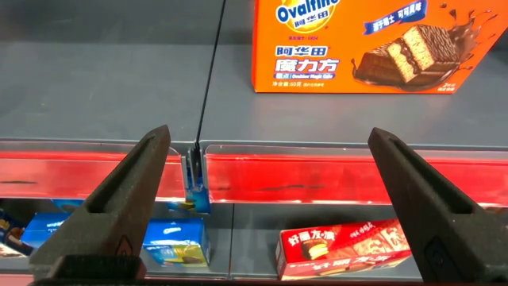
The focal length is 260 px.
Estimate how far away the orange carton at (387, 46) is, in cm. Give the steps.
True size: about 18.7 cm
Endpoints: (253, 46), (490, 46)
Size in pixels = 490 - 253 = 237 px
Distance = focal length * true size / size in pixels = 260 * 18.7 / 237 = 20.5 cm
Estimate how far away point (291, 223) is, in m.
0.581
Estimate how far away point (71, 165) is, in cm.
20.4
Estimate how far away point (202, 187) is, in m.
0.215
